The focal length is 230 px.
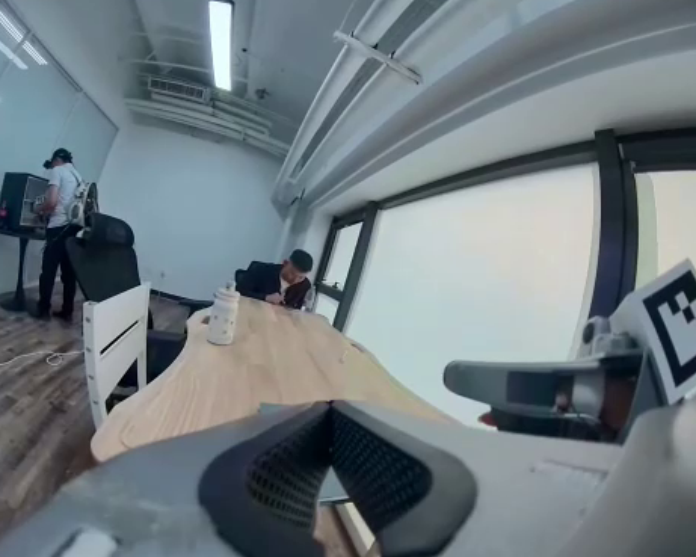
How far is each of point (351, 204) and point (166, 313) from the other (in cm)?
252.6

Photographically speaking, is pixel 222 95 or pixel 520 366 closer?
pixel 520 366

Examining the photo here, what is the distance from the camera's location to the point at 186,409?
295 millimetres

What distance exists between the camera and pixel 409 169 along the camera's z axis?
1.262 meters

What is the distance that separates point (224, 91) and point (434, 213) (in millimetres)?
3185

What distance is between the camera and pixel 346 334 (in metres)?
1.926

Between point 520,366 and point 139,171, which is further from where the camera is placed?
point 139,171

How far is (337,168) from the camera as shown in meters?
1.938

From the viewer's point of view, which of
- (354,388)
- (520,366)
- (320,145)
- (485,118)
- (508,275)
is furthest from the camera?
(320,145)

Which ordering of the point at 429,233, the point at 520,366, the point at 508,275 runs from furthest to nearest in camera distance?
1. the point at 429,233
2. the point at 508,275
3. the point at 520,366

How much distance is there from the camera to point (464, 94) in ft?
2.589

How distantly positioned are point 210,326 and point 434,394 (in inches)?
41.23

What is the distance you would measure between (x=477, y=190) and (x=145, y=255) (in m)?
3.965

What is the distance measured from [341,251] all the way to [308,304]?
3.439 ft

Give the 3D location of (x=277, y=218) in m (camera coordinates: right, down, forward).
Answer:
(-1.116, -0.972, 3.440)

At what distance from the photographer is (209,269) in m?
3.060

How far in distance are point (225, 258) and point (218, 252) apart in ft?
0.486

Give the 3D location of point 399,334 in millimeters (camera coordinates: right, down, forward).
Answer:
(323, 347, 1393)

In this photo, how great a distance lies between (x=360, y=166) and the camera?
5.566 ft

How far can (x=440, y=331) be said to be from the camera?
113.1 cm

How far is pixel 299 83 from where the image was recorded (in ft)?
7.109

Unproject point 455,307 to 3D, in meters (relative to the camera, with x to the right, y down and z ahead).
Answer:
(0.535, 0.140, 1.090)
